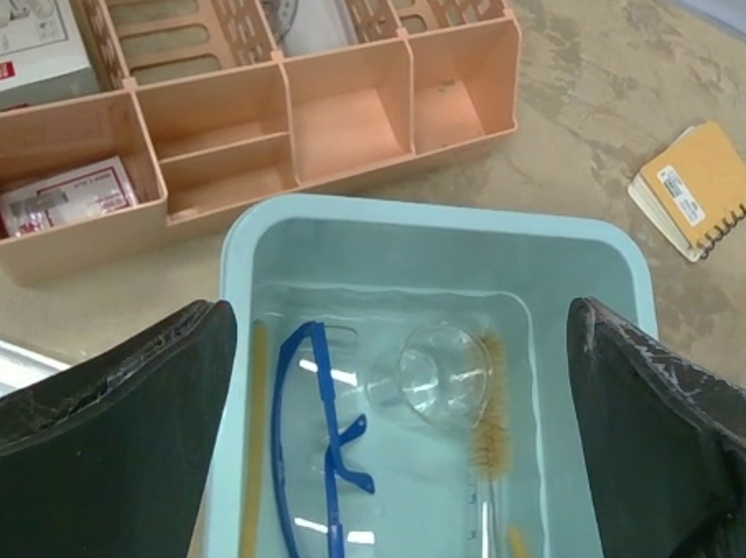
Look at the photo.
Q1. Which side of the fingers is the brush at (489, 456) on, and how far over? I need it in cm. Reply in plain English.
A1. Centering the tool tip on the brush at (489, 456) calls for a sideways translation of 3.9 cm to the right.

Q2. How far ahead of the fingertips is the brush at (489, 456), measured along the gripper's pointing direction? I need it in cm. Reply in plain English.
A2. The along-axis distance from the fingertips to the brush at (489, 456) works out to 8.4 cm.

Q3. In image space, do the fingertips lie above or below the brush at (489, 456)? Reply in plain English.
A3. In the photo, the fingertips are above the brush at (489, 456).

